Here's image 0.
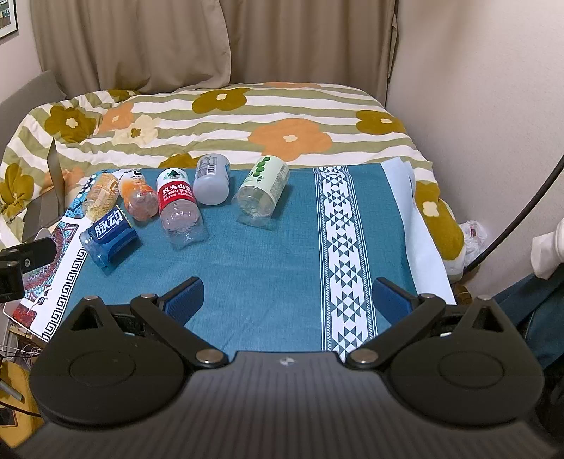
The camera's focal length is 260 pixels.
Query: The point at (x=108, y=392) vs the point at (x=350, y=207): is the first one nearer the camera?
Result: Yes.
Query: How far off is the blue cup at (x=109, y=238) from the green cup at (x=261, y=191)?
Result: 24.0cm.
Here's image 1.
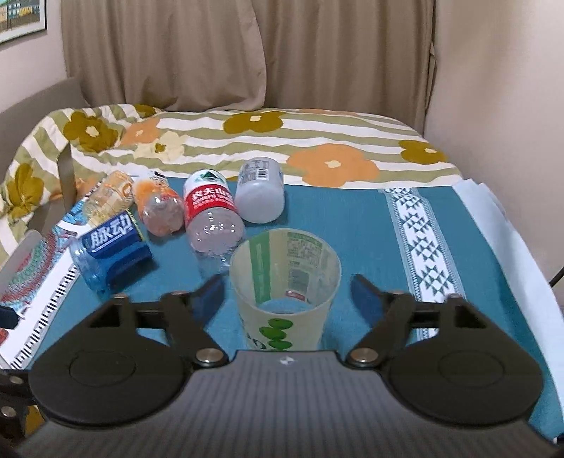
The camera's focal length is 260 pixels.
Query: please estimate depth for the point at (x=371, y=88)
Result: 125.3cm.
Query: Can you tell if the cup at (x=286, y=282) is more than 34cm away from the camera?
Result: No.
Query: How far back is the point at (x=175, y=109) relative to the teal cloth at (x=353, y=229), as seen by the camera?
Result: 108.7cm.
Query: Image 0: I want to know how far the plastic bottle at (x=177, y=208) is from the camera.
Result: 35.5cm.
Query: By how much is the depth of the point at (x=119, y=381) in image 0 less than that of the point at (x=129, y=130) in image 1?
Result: 109.2cm.
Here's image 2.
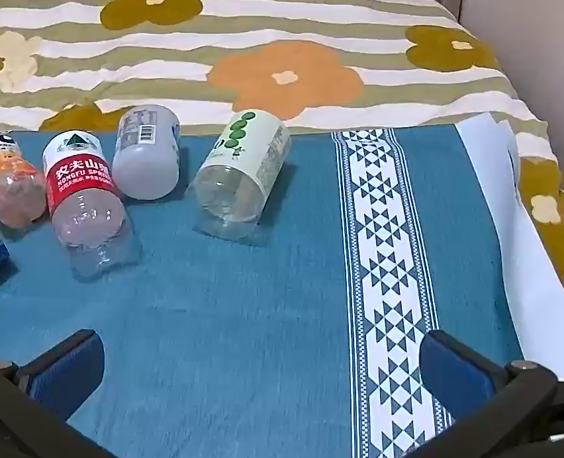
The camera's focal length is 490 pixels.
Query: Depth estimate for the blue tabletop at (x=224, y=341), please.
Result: 35.2cm.
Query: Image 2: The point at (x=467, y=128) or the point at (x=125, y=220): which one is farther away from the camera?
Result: The point at (x=467, y=128).
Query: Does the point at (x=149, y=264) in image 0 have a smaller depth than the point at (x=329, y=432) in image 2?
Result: No.
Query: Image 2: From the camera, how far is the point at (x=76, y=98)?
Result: 88.2cm.
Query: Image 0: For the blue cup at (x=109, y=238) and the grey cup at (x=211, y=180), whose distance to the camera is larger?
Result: The grey cup.
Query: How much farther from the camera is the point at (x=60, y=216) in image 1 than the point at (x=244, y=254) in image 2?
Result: 21.0cm.
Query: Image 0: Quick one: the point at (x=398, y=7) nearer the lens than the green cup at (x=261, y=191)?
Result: No.
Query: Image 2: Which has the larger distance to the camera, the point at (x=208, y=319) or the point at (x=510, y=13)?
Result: The point at (x=510, y=13).
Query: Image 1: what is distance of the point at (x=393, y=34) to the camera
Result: 103.1cm.
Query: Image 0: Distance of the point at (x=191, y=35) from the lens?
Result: 106.2cm.
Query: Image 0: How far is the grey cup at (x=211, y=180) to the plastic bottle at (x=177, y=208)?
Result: 7.3cm.
